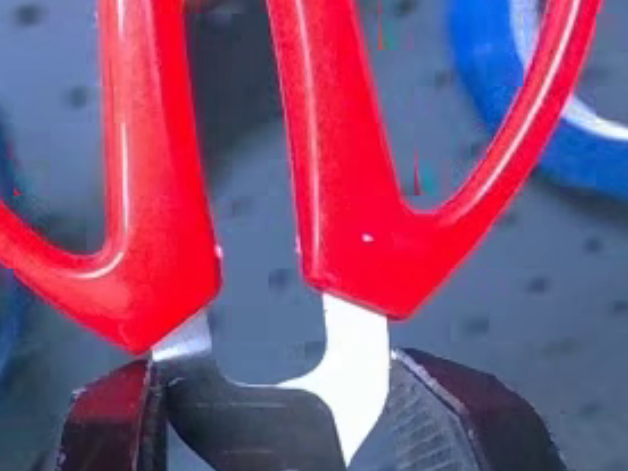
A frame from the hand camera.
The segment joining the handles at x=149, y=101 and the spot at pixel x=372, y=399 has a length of 4 cm.
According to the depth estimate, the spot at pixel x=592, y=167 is 29 cm from the camera.
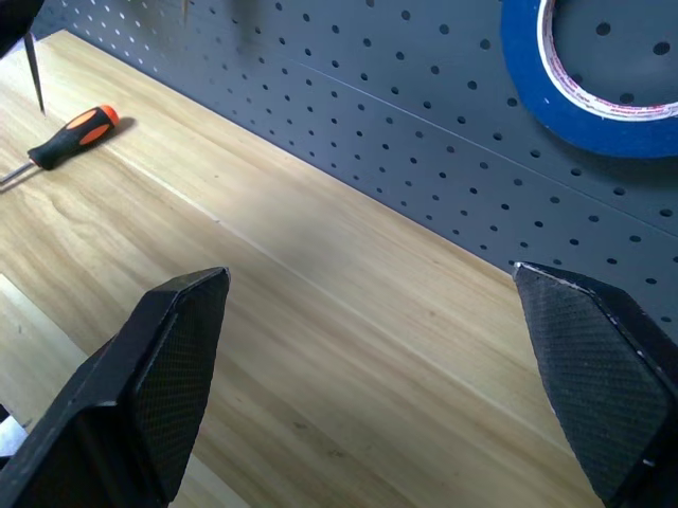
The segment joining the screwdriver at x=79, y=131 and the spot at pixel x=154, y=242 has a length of 16 cm.
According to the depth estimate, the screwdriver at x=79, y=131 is 40 cm from the camera.
